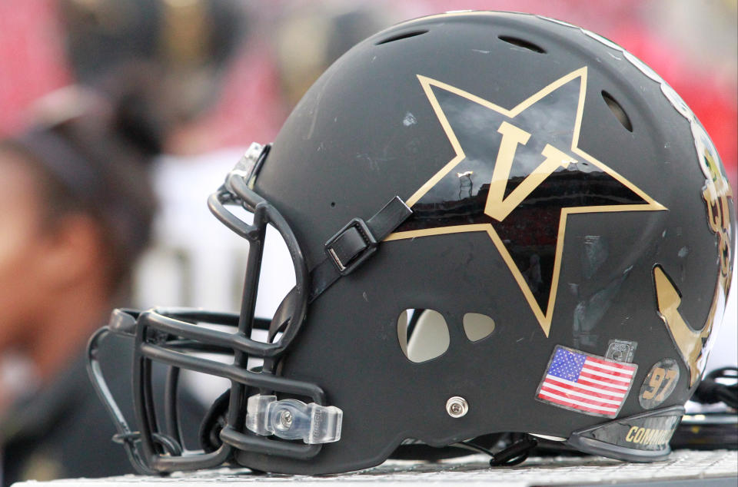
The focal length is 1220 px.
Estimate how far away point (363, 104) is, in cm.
75.2
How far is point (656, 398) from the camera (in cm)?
74.2
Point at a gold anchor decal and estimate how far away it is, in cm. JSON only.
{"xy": [679, 324], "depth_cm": 73.4}
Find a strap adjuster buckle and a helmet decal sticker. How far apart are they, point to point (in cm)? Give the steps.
Strap adjuster buckle: at (350, 246), depth ≈ 72.1 cm
Helmet decal sticker: at (517, 180), depth ≈ 70.9 cm
Offset across the image ≈ 10.4 cm
Depth offset = 72.1 - 70.9 = 1.2 cm
Total distance = √(offset across the image² + depth offset²) = √(10.4² + 1.2²) = 10.5 cm
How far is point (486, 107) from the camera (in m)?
0.724
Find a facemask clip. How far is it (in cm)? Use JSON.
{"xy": [294, 419], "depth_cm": 72.4}
